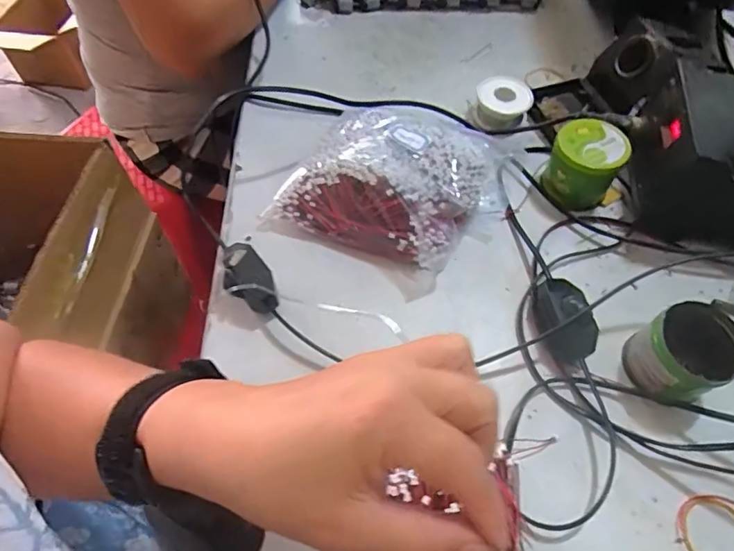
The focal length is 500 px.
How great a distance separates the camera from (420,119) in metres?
0.435

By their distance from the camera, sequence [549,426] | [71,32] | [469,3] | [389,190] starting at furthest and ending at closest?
[71,32], [469,3], [389,190], [549,426]

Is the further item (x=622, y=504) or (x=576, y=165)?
(x=576, y=165)

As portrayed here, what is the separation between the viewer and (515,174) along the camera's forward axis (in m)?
0.445

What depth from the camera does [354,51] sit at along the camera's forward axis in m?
0.555

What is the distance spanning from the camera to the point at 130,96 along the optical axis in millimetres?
651

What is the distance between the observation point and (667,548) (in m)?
0.309

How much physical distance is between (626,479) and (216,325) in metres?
0.303

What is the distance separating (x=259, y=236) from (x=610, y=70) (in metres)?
0.371

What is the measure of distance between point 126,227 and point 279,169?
19.4cm

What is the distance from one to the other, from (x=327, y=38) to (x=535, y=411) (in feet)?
1.469

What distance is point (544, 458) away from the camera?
0.336 m

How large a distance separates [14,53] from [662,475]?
6.174ft

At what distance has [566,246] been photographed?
1.385 ft

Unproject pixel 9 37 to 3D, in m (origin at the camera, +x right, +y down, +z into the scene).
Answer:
(-1.043, -0.695, 1.469)

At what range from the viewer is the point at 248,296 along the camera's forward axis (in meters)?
0.379

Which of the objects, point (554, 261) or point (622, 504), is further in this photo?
point (554, 261)

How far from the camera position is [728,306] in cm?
39.2

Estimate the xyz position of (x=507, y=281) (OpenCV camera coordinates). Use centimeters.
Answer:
(11.3, 0.5, 40.5)

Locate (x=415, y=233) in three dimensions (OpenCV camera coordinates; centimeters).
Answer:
(3.7, -3.3, 39.1)

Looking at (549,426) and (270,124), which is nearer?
(549,426)

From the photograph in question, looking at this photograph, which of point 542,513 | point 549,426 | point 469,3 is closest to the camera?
point 542,513

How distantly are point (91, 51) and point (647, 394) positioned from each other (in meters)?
0.717
